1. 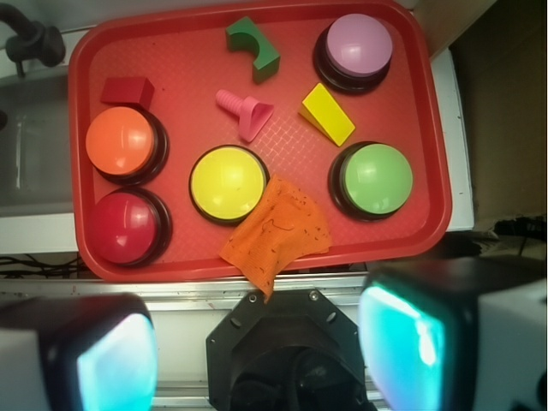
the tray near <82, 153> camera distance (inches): 12
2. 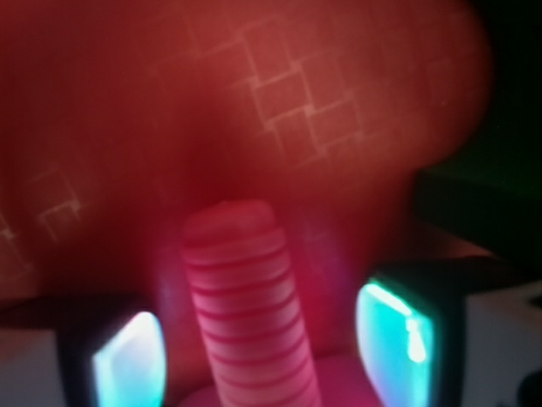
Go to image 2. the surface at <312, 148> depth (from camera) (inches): 3
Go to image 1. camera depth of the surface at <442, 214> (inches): 12
